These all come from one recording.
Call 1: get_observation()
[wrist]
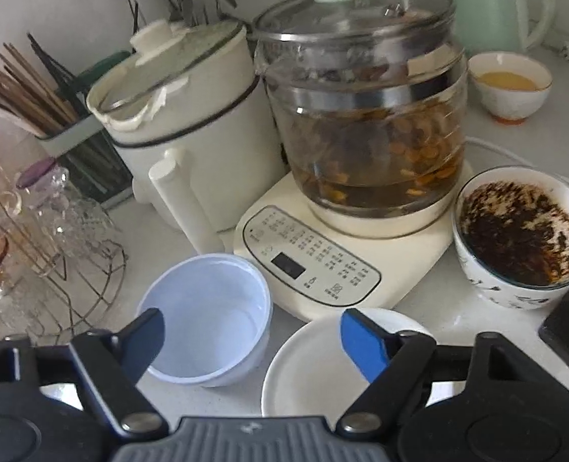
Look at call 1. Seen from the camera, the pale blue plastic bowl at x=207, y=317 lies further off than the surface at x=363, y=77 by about 13cm.
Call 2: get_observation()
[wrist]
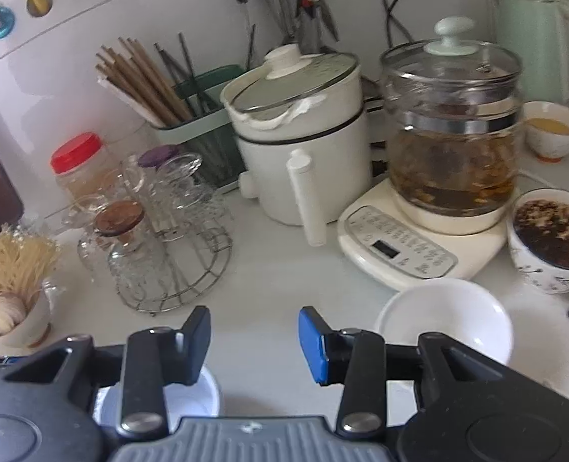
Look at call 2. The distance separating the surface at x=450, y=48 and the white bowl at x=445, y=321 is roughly 26cm.
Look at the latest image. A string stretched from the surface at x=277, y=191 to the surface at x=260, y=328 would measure 18cm.
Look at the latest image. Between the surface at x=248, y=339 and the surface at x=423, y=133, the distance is 27cm.
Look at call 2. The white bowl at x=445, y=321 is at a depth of 33cm.
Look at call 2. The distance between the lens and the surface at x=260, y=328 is 39cm.
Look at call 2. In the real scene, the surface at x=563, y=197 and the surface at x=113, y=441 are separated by 46cm, point to point.
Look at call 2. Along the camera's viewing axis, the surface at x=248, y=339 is 39cm out.
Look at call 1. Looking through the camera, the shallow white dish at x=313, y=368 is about 25cm away.
